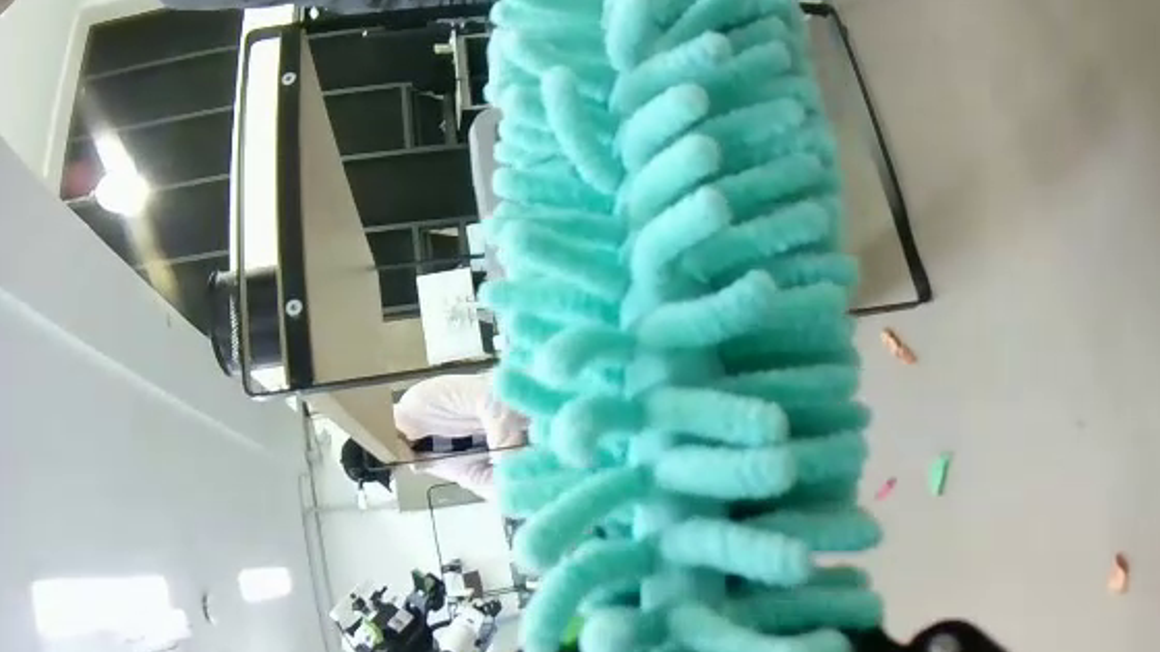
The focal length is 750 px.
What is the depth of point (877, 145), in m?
0.431
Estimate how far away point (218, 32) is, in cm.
550.9
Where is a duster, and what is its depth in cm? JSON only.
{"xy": [670, 299], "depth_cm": 11.0}
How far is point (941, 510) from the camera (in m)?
0.418
